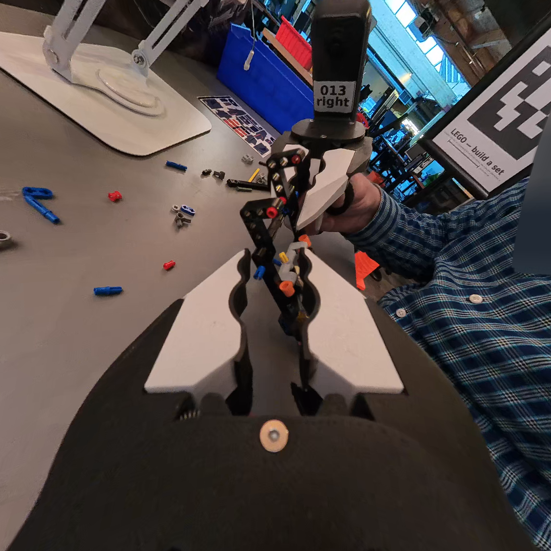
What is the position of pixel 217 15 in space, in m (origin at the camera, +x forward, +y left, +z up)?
(0.502, 0.126, 0.564)

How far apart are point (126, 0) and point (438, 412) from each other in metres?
0.627

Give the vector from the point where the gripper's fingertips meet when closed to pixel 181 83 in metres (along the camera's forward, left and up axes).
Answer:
(0.277, 0.174, 0.341)

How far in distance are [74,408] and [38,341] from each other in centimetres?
4.3

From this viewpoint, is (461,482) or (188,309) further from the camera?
(188,309)

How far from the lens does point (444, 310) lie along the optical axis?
25.6cm

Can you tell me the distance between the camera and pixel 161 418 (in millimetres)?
56

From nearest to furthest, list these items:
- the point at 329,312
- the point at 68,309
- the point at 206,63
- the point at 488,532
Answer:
the point at 488,532 < the point at 329,312 < the point at 68,309 < the point at 206,63

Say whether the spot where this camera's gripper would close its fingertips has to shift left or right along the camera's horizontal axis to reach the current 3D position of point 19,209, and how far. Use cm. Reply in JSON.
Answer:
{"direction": "left", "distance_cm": 17.7}

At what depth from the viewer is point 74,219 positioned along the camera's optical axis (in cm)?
17.8

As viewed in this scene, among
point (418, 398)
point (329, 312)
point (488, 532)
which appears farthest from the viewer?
point (329, 312)

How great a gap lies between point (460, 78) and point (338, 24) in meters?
7.188

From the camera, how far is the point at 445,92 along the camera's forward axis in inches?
196.12

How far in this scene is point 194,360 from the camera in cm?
6.9

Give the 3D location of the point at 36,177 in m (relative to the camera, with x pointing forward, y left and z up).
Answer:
(0.178, 0.184, 0.076)

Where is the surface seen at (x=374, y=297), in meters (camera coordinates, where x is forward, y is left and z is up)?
(2.173, -0.929, -0.206)

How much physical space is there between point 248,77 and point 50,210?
1.889 ft

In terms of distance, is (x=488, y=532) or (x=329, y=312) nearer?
(x=488, y=532)

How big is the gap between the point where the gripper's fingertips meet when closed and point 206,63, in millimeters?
688

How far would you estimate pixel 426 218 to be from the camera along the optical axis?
1.295 feet

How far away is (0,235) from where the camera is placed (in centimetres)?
14.1

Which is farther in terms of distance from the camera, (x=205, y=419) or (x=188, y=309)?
(x=188, y=309)

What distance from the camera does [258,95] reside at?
57.2 cm

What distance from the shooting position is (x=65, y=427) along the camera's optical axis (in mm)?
119

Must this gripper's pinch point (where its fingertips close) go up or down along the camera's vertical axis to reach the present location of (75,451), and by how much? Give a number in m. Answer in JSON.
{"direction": "down", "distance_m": 0.054}

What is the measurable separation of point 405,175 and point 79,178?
14.221 feet

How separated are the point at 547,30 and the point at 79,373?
0.908 meters
